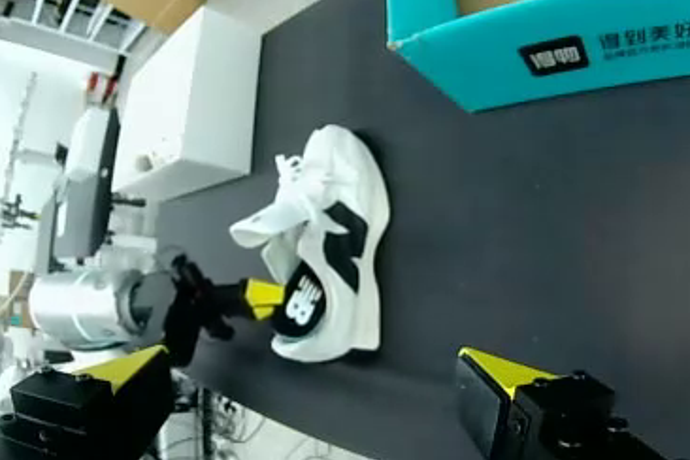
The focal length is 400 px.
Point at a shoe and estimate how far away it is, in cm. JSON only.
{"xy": [319, 232], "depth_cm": 42.9}
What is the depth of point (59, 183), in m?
2.261
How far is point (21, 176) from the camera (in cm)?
359.5
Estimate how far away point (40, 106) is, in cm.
401.7
